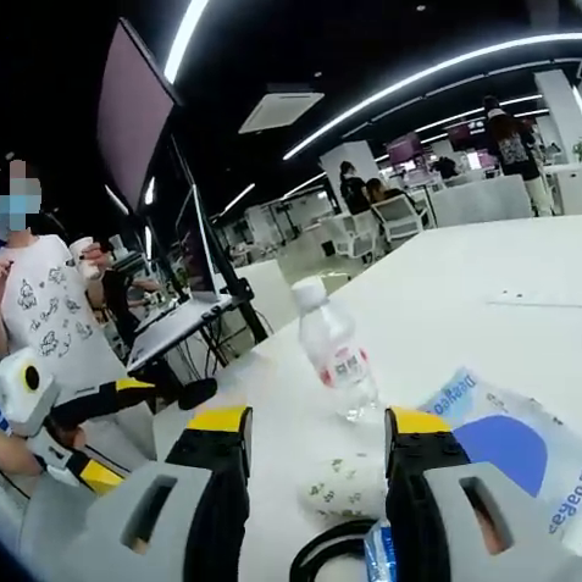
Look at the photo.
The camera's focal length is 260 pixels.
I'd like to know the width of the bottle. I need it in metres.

0.05

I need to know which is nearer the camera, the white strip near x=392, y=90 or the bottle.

bottle

